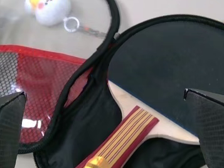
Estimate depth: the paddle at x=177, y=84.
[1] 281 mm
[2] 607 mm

[1] 281 mm

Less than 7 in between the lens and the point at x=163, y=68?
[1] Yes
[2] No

[2] No

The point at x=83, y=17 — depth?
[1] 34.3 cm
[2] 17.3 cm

[1] 34.3 cm

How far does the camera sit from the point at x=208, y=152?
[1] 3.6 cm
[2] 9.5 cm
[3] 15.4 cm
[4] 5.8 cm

[2] 9.5 cm

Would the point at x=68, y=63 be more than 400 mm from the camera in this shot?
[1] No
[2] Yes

[1] No

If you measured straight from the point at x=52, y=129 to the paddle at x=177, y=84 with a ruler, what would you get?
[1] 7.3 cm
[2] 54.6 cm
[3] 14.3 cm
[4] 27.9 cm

[3] 14.3 cm

